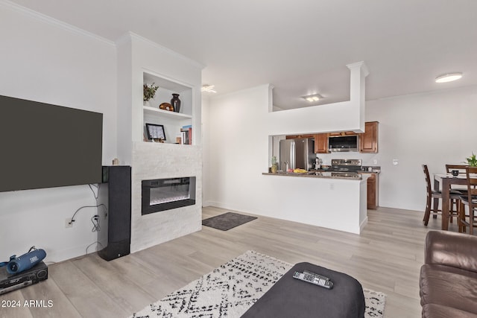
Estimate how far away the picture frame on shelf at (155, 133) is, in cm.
351.2
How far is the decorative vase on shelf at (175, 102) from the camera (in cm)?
366.6
